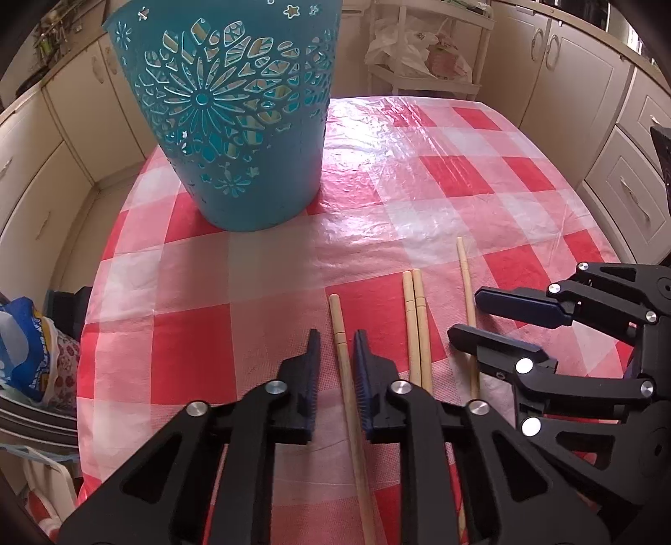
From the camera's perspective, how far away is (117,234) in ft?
0.550

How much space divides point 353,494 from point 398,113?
34.5cm

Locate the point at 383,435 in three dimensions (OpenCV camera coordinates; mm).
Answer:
(15, 49, 66)

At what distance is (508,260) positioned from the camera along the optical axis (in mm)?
154

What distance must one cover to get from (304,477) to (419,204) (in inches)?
7.37

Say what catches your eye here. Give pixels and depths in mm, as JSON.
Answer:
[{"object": "teal cut-out basket", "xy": [235, 117], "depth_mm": 92}, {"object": "red-and-white checked tablecloth", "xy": [201, 335], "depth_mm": 129}]

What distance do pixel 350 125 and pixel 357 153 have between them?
57 mm

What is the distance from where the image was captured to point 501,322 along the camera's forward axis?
0.132m

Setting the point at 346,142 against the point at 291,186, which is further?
the point at 346,142

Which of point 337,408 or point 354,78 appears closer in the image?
point 337,408

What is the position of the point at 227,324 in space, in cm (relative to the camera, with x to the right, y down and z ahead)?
(-5.9, 2.9, 13.3)

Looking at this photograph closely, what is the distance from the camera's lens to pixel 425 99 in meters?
0.283

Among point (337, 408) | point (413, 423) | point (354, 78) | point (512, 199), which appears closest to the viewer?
point (413, 423)

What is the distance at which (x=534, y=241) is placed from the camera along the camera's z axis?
163mm

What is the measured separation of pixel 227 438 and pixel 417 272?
131mm

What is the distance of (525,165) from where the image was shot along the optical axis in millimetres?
217

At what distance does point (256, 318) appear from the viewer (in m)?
0.136

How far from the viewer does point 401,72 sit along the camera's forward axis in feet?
1.878
